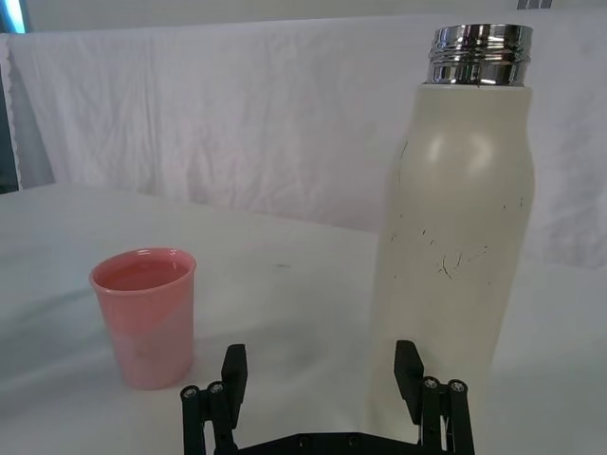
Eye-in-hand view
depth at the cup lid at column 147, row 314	23.6 centimeters.
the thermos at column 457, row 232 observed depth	15.2 centimeters.
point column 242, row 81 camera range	64.3 centimeters.
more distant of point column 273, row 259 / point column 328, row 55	Point column 328, row 55.
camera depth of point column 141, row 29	70.2 centimeters.
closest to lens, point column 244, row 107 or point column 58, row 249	Point column 58, row 249.
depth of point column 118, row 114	77.4 centimeters.
